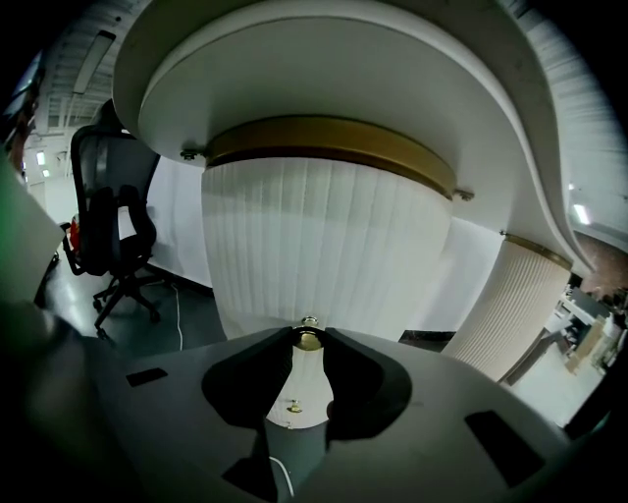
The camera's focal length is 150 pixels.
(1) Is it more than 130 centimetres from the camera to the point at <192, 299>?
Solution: No
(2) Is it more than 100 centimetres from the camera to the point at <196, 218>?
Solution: No
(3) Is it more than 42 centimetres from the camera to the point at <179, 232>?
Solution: Yes
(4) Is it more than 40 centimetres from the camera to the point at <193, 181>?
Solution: Yes
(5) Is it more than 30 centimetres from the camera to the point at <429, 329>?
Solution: Yes
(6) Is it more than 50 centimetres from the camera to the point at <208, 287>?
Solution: Yes
